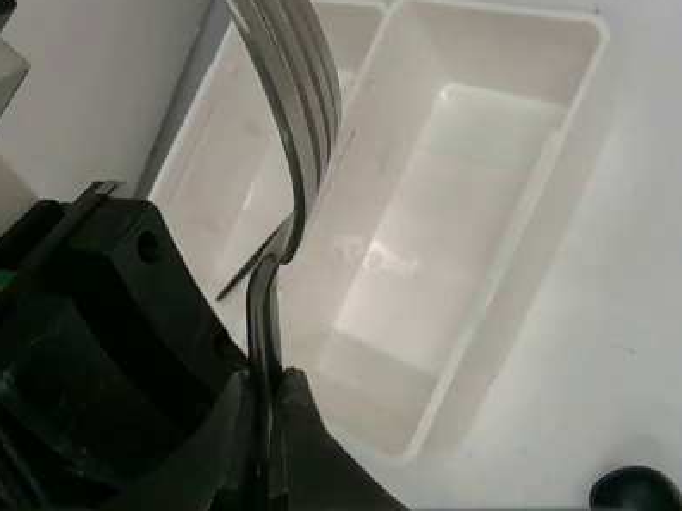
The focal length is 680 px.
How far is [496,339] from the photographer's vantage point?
408 mm

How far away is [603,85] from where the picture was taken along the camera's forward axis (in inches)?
15.52

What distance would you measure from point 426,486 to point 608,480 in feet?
0.39

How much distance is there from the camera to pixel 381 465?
46.0 centimetres

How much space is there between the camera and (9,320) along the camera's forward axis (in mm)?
129

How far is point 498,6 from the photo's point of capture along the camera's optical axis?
410 mm

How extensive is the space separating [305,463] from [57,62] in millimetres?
640

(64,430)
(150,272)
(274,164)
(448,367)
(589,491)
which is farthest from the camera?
(274,164)

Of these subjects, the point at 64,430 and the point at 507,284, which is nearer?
the point at 64,430

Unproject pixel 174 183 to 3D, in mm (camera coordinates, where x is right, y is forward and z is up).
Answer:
(-129, 524, 56)

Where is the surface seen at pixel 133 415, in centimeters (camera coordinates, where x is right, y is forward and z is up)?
(-4.5, 14.3, -3.5)

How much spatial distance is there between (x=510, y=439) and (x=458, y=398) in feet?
0.20

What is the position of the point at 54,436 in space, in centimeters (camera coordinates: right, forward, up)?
(-5.5, 12.6, -3.5)

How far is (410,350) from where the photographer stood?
469mm

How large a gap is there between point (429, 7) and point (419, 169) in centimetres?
11.5

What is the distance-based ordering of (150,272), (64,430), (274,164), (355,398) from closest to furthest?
(64,430) < (150,272) < (355,398) < (274,164)

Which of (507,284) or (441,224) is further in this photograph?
(441,224)

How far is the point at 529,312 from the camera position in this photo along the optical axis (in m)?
0.44

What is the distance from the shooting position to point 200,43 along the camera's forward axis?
770 mm

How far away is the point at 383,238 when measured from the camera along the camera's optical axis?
0.50 m

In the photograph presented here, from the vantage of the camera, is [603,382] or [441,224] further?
[441,224]

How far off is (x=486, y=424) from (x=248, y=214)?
26.7 cm

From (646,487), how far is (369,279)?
0.736 feet
